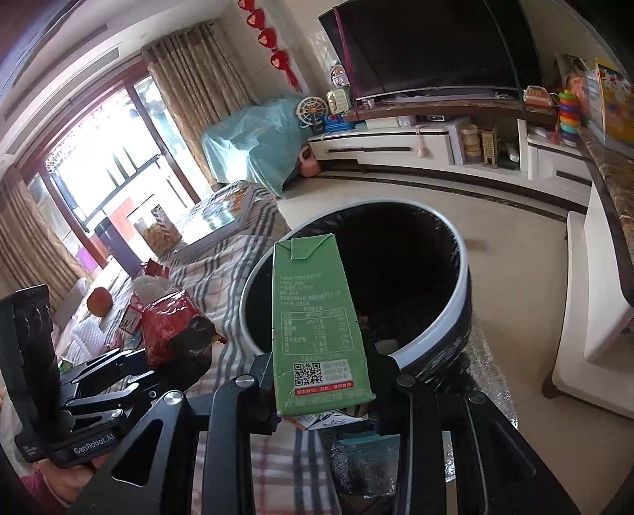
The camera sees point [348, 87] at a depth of 1336 millimetres.
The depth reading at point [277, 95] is 2009 millimetres.
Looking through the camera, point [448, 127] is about 926 millimetres away.
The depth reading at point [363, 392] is 72 millimetres.
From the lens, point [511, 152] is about 837 millimetres away.
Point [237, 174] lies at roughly 1915 millimetres from the camera.
